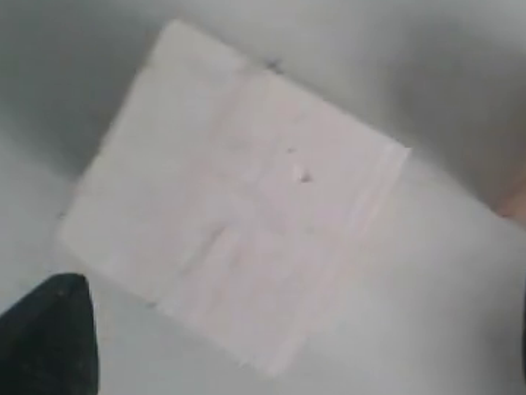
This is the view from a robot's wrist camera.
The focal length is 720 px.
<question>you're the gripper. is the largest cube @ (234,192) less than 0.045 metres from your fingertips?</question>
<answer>no</answer>
